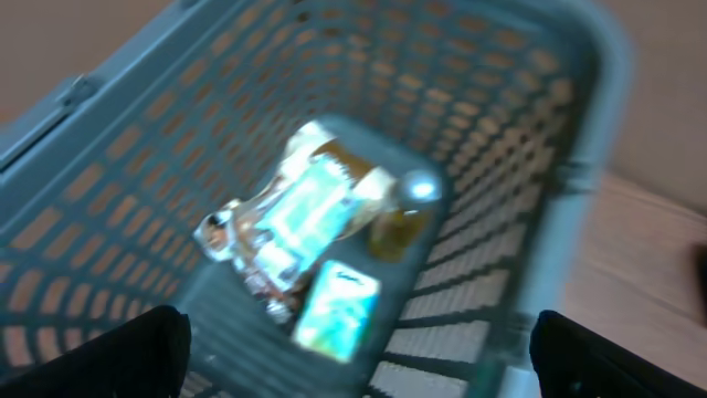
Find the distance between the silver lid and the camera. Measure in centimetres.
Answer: 29.9 cm.
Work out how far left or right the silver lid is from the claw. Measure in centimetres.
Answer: Right 4.7 cm.
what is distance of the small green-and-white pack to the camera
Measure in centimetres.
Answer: 30.2 cm.
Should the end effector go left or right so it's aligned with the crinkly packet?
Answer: Left.
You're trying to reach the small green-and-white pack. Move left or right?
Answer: Left.
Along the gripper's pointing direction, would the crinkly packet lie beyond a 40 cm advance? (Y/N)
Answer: N.
